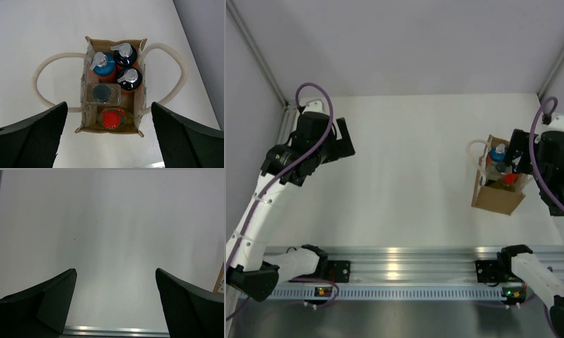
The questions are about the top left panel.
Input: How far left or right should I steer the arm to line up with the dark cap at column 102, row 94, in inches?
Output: left by 0.5 in
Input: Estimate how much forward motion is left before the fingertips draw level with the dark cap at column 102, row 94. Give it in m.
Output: approx. 0.076 m
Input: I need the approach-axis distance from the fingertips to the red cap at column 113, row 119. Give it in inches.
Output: approx. 1.0 in
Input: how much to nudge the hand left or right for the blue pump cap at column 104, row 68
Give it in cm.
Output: left by 1.3 cm
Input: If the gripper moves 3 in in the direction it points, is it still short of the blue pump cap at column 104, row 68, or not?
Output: yes
